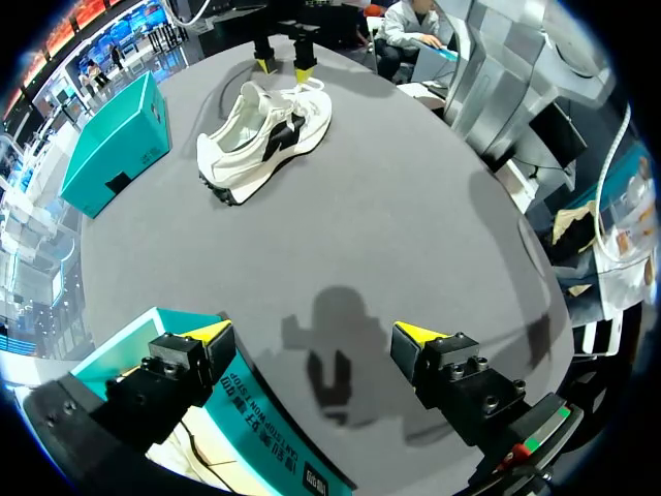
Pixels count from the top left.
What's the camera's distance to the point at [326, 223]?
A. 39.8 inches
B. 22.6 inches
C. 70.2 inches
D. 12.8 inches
D. 12.8 inches
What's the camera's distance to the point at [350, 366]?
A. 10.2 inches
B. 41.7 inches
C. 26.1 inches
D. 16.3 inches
A. 10.2 inches
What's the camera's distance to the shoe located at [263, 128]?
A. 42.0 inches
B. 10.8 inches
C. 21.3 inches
B. 10.8 inches
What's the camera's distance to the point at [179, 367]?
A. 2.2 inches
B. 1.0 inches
A. 2.2 inches
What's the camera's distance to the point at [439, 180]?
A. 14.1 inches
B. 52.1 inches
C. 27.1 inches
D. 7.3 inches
A. 14.1 inches
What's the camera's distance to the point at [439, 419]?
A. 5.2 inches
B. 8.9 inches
B. 8.9 inches
